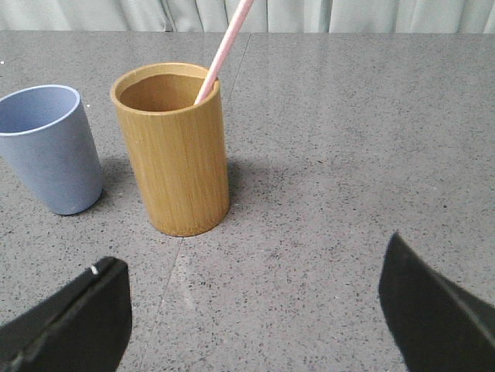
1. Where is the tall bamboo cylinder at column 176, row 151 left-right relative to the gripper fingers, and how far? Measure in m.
left: 0.055 meters
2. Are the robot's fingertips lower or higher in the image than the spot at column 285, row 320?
higher
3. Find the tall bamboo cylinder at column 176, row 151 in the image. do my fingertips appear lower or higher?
lower
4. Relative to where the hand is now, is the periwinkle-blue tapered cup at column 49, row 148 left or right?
left
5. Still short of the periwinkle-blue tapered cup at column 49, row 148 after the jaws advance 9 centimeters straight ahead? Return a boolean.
true
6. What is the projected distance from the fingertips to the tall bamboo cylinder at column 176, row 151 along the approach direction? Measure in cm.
roughly 17.3 centimeters
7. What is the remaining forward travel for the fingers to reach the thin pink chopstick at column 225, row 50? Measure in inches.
roughly 8.0 inches
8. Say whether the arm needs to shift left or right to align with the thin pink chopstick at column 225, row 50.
left
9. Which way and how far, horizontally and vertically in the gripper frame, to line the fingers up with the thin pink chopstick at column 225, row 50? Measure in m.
left: 0.019 meters and up: 0.059 meters
